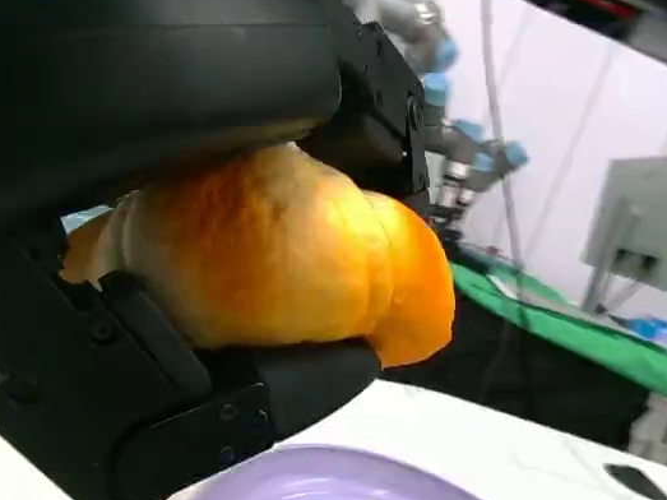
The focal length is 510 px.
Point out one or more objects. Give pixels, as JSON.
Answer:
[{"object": "roll", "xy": [281, 255]}]

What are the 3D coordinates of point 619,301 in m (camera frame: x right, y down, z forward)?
(0.787, 0.143, 1.351)

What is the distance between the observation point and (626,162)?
1422mm

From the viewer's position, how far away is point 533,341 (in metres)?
0.821

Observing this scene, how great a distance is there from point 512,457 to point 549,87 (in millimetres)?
1835

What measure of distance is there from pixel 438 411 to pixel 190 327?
0.462m

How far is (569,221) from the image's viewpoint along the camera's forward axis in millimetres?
1957

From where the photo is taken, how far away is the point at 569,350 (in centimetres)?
81.4

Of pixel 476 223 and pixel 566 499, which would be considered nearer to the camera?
pixel 566 499

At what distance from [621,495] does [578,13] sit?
127.68 inches

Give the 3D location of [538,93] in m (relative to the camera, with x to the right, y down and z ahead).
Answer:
(0.807, -0.617, 1.943)

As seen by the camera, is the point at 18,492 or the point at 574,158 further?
the point at 574,158

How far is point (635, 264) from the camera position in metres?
1.315

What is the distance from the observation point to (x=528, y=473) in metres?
0.432

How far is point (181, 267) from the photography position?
0.091 metres

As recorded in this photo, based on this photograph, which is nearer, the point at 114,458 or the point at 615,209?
the point at 114,458

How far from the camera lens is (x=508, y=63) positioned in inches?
76.02

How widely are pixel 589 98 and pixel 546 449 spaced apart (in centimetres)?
182.4
